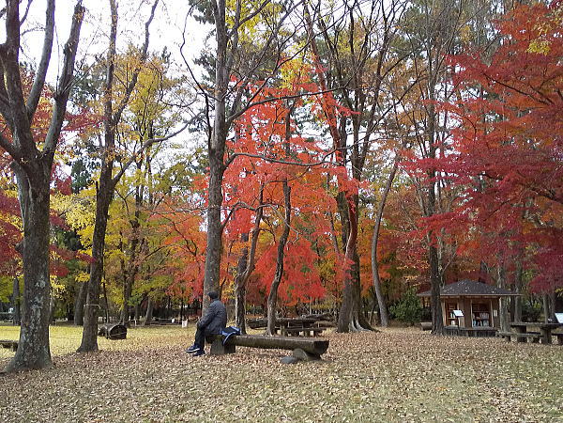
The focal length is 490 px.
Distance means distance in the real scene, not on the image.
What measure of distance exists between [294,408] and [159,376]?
286 centimetres

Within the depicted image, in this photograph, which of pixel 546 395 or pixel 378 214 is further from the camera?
pixel 378 214

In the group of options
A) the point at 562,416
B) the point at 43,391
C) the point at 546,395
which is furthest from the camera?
the point at 43,391

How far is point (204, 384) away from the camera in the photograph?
6.59m

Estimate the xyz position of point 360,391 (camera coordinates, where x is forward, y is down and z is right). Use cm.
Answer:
(593, 220, 97)

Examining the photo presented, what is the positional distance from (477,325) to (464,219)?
11.1 m

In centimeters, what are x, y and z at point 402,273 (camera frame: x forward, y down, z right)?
(2867, 363, 712)

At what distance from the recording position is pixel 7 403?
6.35 meters

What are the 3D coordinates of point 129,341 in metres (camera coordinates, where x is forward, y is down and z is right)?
(16.66, 4.46, -5.20)

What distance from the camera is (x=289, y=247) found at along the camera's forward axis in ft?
60.1

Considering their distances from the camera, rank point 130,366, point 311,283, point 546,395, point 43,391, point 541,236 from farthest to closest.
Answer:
point 311,283
point 541,236
point 130,366
point 43,391
point 546,395

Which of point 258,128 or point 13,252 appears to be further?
point 258,128

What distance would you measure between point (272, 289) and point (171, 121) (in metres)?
9.13

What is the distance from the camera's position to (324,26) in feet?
40.8

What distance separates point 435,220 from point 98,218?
831 cm

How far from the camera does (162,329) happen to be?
2609cm

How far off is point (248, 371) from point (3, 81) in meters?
6.61

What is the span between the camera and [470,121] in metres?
12.5

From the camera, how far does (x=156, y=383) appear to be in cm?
686

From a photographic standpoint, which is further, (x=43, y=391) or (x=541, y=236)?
(x=541, y=236)

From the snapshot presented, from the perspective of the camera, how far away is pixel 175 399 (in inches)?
236

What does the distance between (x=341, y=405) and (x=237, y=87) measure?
23.6 ft

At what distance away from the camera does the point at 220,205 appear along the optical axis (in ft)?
33.5
